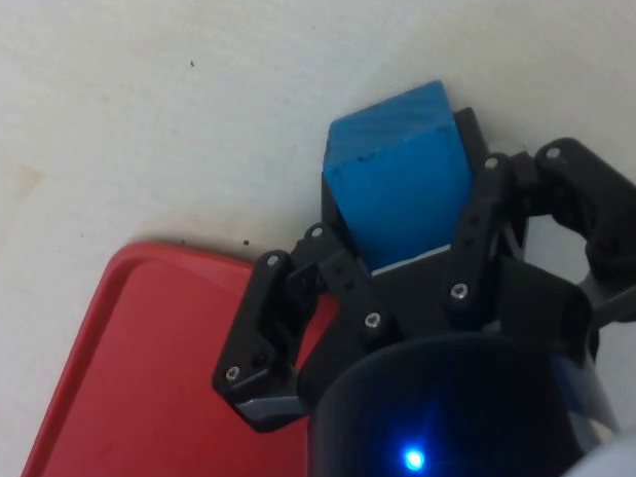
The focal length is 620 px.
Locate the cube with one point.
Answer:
(398, 176)

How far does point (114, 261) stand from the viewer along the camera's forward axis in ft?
0.977

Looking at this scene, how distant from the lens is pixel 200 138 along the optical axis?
281 millimetres

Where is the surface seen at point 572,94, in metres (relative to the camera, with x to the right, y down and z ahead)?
(0.106, -0.060, 0.263)

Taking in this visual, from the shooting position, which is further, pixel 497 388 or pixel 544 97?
pixel 544 97

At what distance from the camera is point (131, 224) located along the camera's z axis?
0.304 meters

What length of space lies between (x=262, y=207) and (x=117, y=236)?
0.245ft

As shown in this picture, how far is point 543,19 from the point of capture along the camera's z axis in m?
0.250

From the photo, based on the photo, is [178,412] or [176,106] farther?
[178,412]

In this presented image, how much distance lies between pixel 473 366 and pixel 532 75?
18.0 cm

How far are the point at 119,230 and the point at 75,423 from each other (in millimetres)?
136

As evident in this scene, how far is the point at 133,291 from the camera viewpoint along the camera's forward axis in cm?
32.1

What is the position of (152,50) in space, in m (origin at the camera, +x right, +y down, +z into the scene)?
(-0.069, -0.078, 0.264)

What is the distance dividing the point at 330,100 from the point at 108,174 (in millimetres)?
109

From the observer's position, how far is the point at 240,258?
310mm

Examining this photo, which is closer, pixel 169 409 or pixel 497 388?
pixel 497 388

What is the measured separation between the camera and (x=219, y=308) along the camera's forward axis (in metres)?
0.324

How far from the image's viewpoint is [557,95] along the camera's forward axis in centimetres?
26.4
